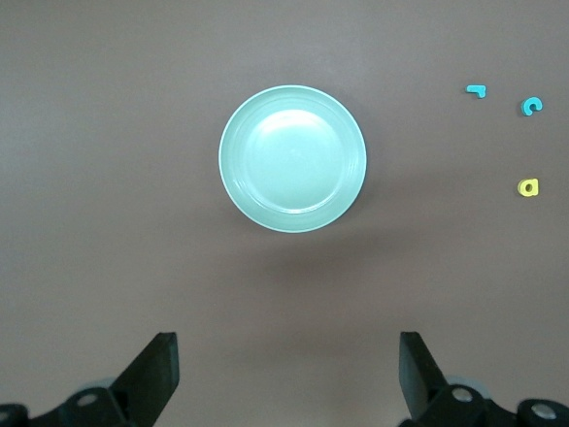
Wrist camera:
Relative to the camera, the smooth mint-green plate at <292, 145> sits at a depth of 52cm.
In the camera picture, the vertical way to aim at the smooth mint-green plate at <292, 145> is up.
